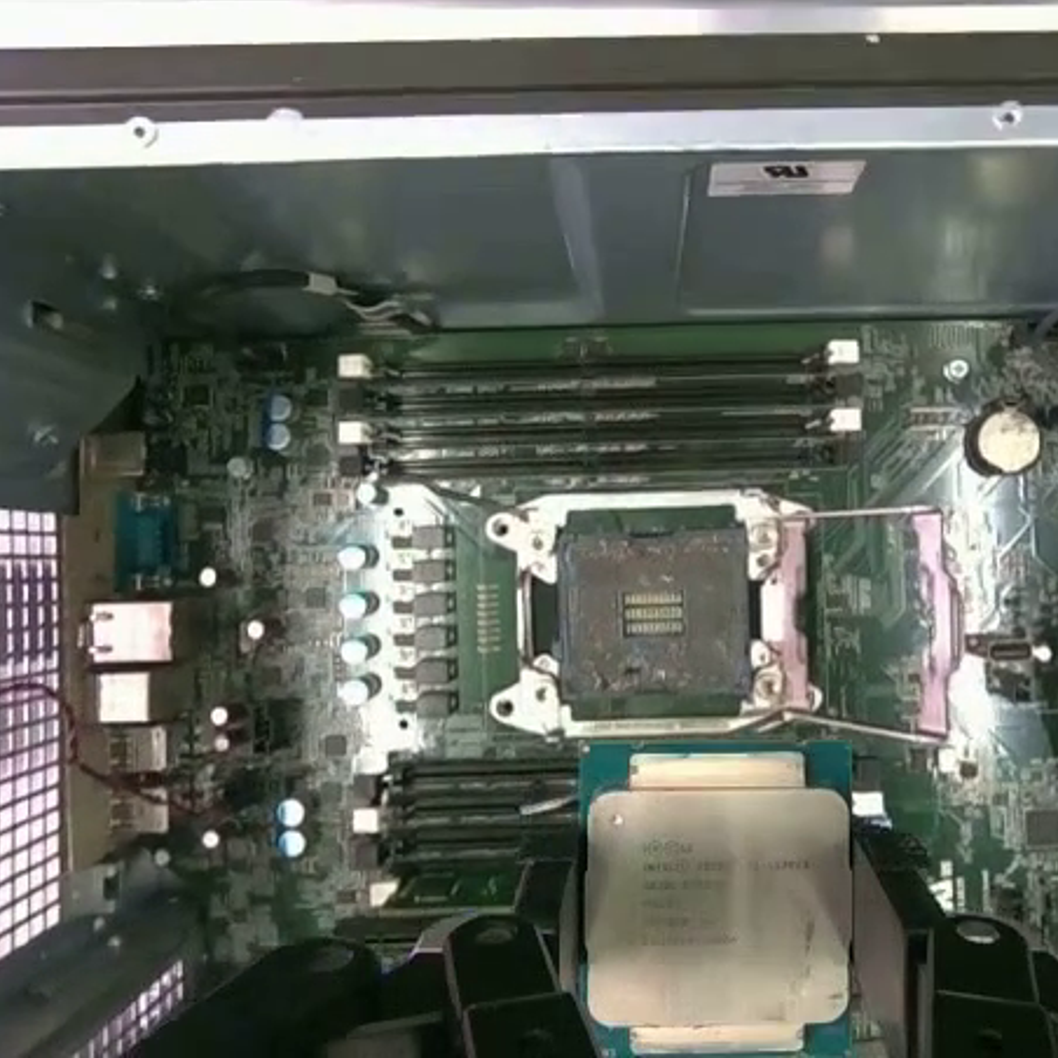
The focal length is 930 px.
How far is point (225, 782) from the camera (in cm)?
28.4
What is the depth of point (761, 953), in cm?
15.0
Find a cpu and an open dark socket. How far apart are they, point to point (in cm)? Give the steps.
Cpu: at (712, 895), depth ~ 15.1 cm
Open dark socket: at (649, 614), depth ~ 29.0 cm
Gap in the image plane ~ 3.3 cm
Depth gap = 29.0 - 15.1 = 13.9 cm
Distance = sqrt(gap in the image plane**2 + depth gap**2) = sqrt(3.3**2 + 13.9**2) = 14.3 cm
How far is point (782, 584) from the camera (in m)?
0.286
